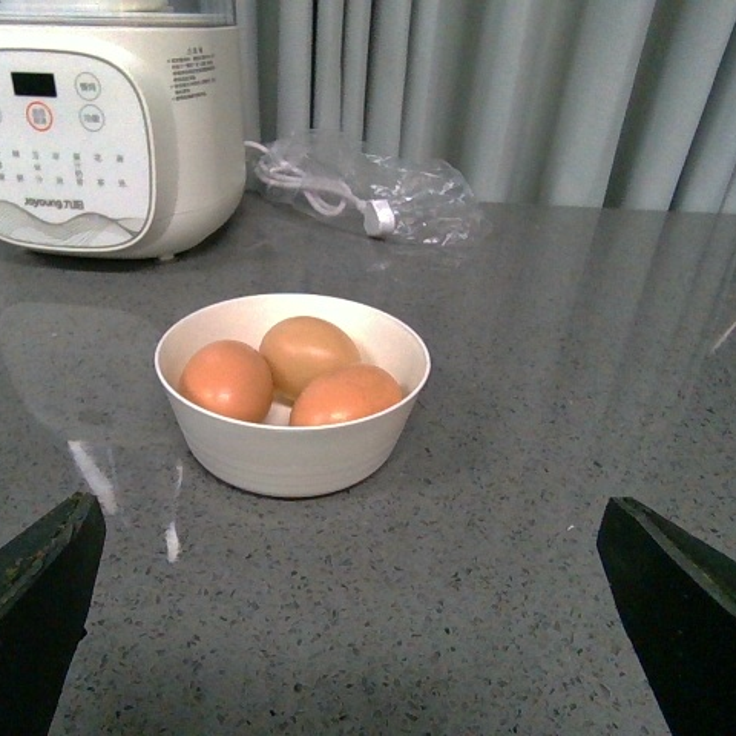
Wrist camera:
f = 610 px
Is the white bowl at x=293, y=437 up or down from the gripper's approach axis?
Down
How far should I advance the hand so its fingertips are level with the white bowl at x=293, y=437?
Around 0.107m
